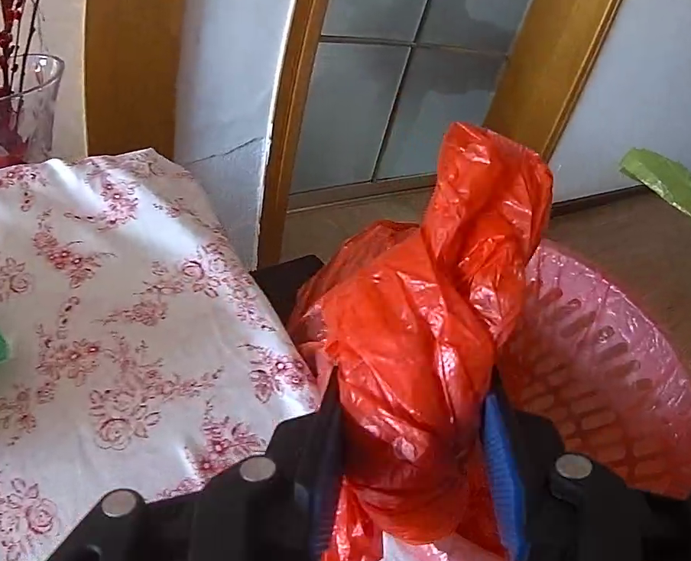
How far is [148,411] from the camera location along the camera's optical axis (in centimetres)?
21.7

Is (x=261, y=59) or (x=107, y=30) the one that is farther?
(x=261, y=59)

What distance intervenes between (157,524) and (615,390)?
1.279ft

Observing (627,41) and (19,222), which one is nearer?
(19,222)

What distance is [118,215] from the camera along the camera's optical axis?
0.304m

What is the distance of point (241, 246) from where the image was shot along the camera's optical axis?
3.583ft

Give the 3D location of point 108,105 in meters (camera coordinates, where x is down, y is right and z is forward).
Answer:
(-0.282, -0.404, 0.672)

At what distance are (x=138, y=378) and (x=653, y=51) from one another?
77.75 inches

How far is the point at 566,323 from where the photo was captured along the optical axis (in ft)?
1.254

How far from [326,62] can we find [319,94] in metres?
0.100

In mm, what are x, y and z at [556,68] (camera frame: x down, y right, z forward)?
(-696, 670, 1306)

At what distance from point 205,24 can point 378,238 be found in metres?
0.606

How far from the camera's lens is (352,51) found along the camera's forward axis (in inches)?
47.47

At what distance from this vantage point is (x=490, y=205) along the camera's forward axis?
0.399ft

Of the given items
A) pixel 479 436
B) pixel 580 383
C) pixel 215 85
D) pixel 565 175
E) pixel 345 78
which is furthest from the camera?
pixel 565 175

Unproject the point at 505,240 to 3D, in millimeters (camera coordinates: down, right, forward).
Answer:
(-11, 42, 118)

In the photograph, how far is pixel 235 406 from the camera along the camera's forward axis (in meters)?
0.232

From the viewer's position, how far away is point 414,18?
120.3 cm

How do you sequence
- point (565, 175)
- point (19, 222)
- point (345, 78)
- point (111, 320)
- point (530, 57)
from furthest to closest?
1. point (565, 175)
2. point (530, 57)
3. point (345, 78)
4. point (19, 222)
5. point (111, 320)

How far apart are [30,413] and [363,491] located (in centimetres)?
19.0

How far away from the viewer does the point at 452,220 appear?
0.117 metres

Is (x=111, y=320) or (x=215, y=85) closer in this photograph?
(x=111, y=320)

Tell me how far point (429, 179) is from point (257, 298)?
5.114 feet
